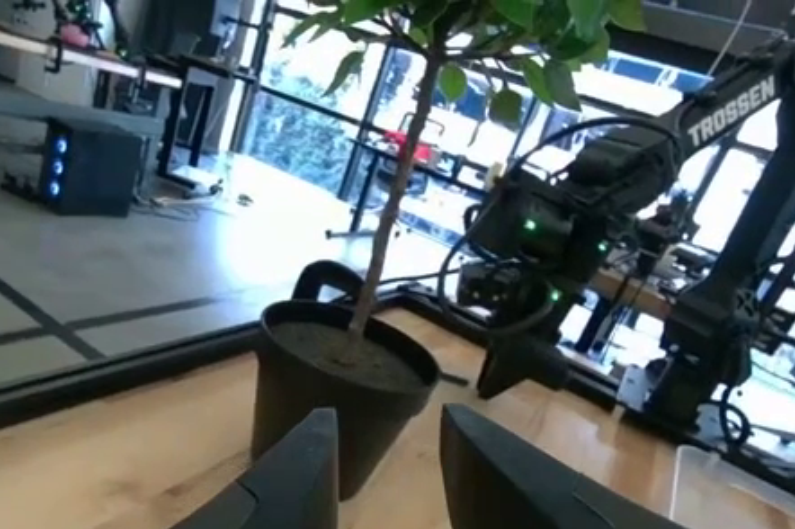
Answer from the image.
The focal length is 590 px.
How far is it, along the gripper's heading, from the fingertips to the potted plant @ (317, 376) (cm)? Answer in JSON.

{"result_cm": 20.2}

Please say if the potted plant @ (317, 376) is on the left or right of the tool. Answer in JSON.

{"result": "left"}

